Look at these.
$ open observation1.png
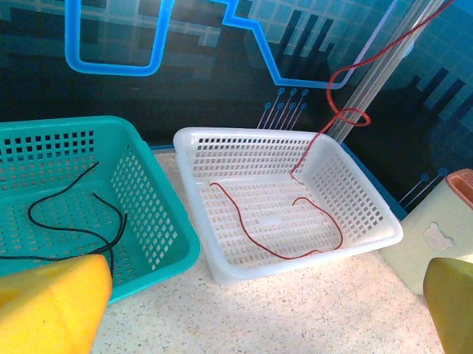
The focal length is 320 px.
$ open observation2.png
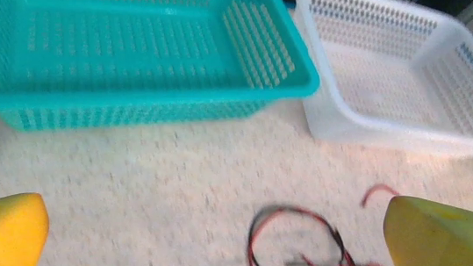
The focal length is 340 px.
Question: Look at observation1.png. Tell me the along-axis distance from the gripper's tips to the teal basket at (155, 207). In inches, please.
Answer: 10.5

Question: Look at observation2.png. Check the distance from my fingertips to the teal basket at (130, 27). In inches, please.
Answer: 16.3

